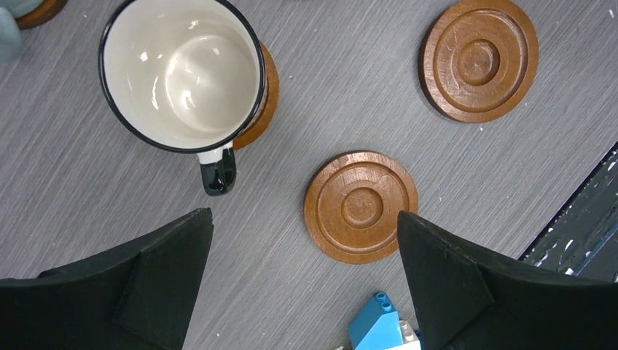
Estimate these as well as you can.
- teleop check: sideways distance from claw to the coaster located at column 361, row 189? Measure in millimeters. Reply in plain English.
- To be in line with the coaster located at column 361, row 189, the fingertips should slide 52 mm right.
